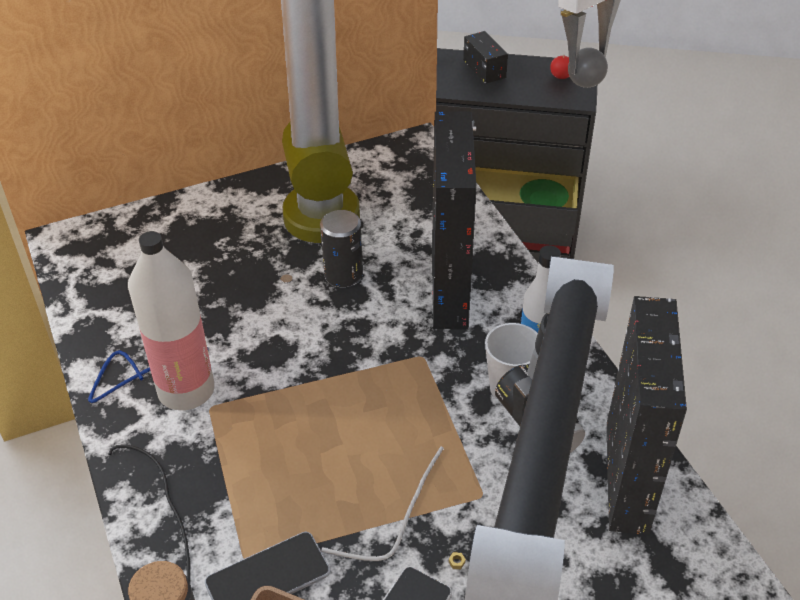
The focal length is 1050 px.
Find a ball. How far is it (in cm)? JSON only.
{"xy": [589, 68], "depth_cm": 174.8}
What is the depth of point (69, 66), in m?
1.70
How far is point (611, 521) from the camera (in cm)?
141.7
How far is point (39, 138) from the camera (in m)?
1.77
